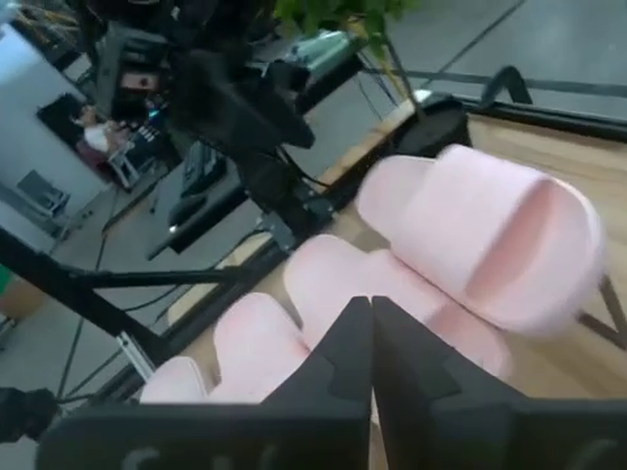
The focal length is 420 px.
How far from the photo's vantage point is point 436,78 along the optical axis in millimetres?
3245

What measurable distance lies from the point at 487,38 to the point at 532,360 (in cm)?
342.7

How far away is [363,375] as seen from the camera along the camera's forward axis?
0.211ft

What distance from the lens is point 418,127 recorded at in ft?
2.150

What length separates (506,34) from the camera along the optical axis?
3051 millimetres

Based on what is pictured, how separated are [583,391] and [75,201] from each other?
6.436 m

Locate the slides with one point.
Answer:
[481, 242]

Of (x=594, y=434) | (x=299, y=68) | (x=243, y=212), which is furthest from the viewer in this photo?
(x=243, y=212)

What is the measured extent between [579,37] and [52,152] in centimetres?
578.9

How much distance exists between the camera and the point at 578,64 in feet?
7.525

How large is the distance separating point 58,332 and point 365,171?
393.0 centimetres

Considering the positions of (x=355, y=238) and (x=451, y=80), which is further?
(x=451, y=80)

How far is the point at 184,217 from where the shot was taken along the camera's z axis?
1.107 metres

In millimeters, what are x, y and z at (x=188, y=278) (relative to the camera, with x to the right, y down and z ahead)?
(-220, 78, 758)

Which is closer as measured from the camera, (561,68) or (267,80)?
(267,80)

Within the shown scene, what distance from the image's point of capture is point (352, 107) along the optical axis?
10.208 ft

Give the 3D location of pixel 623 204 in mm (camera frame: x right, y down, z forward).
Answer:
(345, -34, 450)

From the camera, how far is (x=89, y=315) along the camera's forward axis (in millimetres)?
720
